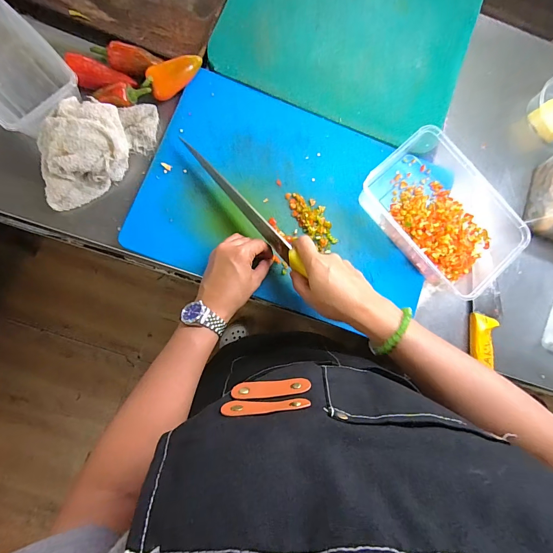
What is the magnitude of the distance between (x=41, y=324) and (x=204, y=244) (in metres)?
1.100

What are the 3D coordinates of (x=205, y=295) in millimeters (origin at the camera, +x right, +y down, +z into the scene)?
(-87, 23, 395)

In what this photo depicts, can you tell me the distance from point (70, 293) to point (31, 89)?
0.973 m

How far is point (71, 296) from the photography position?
127.7 centimetres

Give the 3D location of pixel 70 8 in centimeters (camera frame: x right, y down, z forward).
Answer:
(-31.4, -40.8, 49.5)

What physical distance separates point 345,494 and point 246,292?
0.274 meters

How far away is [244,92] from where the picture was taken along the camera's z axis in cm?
50.2

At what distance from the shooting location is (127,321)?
4.369 feet

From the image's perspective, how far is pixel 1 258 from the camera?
3.556 ft

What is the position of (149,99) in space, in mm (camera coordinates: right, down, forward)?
(-200, -278, 511)

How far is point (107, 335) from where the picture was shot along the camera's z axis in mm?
1314

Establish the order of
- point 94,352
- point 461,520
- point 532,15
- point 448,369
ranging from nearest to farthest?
point 461,520 < point 448,369 < point 94,352 < point 532,15

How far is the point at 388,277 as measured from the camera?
497 mm

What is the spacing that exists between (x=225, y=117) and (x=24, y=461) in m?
1.446

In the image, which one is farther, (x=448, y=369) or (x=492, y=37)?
(x=492, y=37)

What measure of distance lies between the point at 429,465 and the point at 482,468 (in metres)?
0.027

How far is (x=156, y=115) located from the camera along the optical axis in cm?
48.9

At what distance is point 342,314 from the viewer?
357 mm

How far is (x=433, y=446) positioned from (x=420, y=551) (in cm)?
6.5

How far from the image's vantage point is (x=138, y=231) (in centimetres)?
46.6

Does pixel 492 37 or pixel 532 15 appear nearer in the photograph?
pixel 492 37

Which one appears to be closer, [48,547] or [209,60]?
[48,547]

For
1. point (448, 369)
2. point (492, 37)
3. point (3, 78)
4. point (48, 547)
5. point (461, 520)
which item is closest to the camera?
point (461, 520)
